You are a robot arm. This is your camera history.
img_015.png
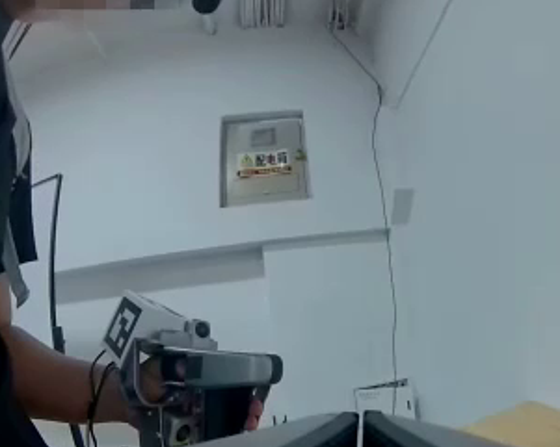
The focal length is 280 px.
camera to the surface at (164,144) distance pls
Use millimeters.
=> About 1667 mm
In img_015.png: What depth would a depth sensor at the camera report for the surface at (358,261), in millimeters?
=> About 1388 mm
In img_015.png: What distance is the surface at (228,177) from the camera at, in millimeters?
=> About 1583 mm
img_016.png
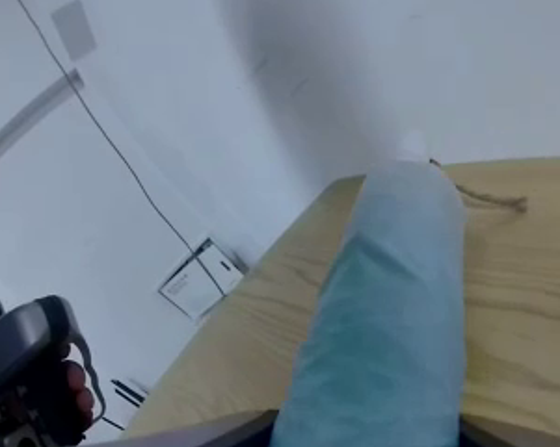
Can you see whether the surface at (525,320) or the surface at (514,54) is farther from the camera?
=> The surface at (514,54)
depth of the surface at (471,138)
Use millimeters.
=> About 300 mm
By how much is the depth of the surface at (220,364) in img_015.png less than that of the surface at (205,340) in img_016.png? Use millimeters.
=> 186 mm
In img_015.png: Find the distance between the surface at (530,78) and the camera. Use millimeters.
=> About 505 mm
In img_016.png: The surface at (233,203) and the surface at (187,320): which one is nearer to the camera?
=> The surface at (233,203)
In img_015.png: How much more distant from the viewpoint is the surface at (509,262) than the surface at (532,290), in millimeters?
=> About 100 mm
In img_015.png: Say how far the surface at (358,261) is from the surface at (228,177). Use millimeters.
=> About 824 mm
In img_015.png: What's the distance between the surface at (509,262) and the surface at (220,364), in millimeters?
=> About 806 mm
